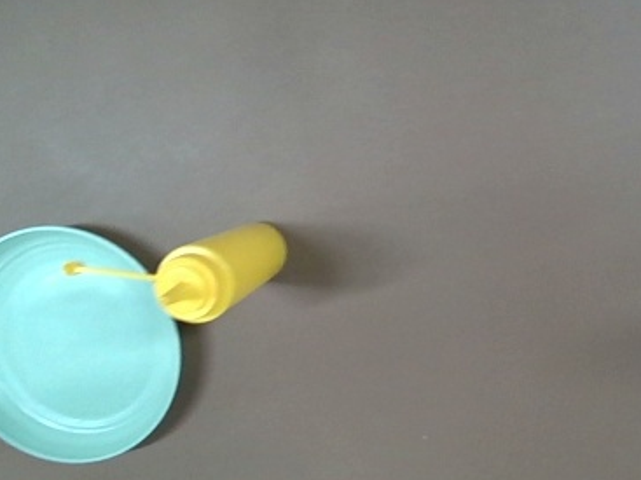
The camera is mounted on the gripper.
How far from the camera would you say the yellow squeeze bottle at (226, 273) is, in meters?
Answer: 0.430 m
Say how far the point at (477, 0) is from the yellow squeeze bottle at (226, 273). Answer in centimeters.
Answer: 26.9 cm
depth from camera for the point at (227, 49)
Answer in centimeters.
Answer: 53.6 cm
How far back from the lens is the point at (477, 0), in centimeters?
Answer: 49.1 cm
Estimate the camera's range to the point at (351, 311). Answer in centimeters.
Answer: 54.1 cm
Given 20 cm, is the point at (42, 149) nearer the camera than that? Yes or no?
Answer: no
